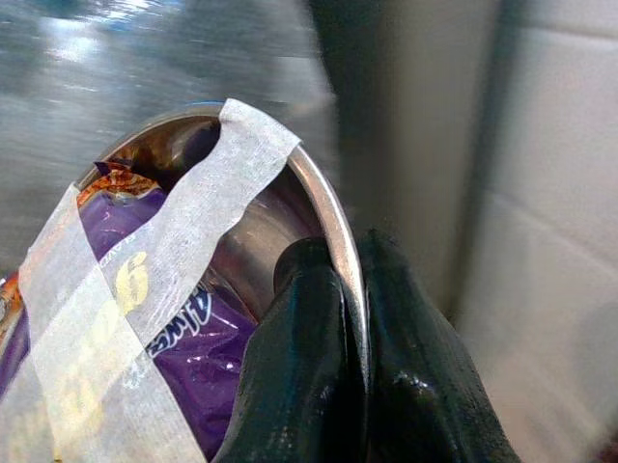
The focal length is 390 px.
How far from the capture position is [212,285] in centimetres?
10.7

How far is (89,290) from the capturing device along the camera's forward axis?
0.12 metres

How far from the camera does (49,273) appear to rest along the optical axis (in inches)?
5.37

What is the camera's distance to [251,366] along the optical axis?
0.204ft

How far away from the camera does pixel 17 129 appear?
0.24 meters

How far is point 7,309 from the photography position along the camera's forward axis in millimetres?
149

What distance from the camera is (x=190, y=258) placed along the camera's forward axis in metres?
0.11

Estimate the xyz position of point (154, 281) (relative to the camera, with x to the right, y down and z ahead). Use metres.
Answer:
(-0.044, 0.016, 0.108)

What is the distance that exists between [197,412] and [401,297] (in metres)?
0.06

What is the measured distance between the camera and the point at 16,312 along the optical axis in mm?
143

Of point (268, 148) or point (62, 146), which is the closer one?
point (268, 148)

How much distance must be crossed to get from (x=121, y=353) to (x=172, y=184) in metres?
0.07

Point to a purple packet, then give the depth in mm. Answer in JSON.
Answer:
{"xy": [184, 348], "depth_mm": 98}

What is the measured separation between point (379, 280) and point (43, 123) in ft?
0.87

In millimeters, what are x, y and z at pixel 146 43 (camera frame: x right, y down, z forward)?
(-109, -121, 256)

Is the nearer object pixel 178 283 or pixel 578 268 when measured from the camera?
pixel 178 283

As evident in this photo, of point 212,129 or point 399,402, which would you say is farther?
point 212,129

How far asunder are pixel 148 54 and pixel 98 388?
0.738 ft
